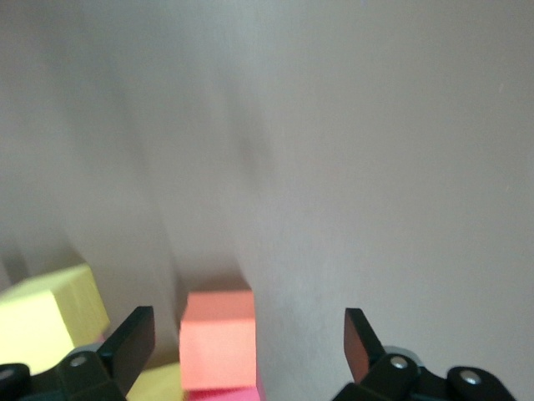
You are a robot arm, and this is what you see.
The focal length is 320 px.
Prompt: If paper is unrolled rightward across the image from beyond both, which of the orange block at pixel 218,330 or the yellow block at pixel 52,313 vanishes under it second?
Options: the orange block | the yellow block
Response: the orange block

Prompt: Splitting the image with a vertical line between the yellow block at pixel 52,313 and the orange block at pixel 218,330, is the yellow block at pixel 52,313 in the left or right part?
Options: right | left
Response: left

